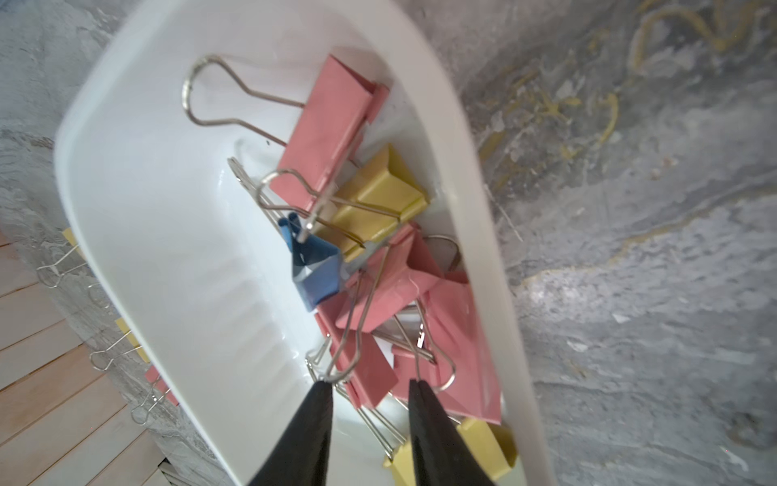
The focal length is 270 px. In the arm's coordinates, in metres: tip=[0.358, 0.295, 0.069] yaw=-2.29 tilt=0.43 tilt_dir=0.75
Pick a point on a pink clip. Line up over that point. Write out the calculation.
Pink clip: at (400, 273)
Spot straight below the gripper: (412, 314)
Gap right in the image ≈ -0.003 m
Gap up in the image ≈ 0.029 m
Image right, in the arm's axes = (cos(yaw), sin(yaw)) = (cos(-2.29), sin(-2.29)) = (-0.659, -0.752)
Image up, in the arm's axes = (-sin(yaw), cos(yaw)) = (0.752, -0.659)
Move = gap right × image right + gap up × image up = -0.003 × (-0.659, -0.752) + 0.029 × (0.752, -0.659) = (0.024, -0.017) m
New position = tip + move = (0.358, 0.295) + (0.024, -0.017) = (0.382, 0.278) m
Length of the move = √(0.024² + (-0.017)²) = 0.029 m
Lined up already (within 0.02 m)? 0.029 ≥ 0.02, so no
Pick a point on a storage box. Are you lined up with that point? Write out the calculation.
Storage box: at (147, 189)
Spot straight below the gripper: (412, 314)
Gap right in the image ≈ -0.113 m
Gap up in the image ≈ 0.055 m
Image right, in the arm's axes = (cos(yaw), sin(yaw)) = (cos(-2.29), sin(-2.29)) = (-0.659, -0.752)
Image up, in the arm's axes = (-sin(yaw), cos(yaw)) = (0.752, -0.659)
Move = gap right × image right + gap up × image up = -0.113 × (-0.659, -0.752) + 0.055 × (0.752, -0.659) = (0.116, 0.049) m
New position = tip + move = (0.358, 0.295) + (0.116, 0.049) = (0.474, 0.344) m
Length of the move = √(0.116² + 0.049²) = 0.126 m
Lined up (within 0.02 m)? 0.126 ≥ 0.02, so no
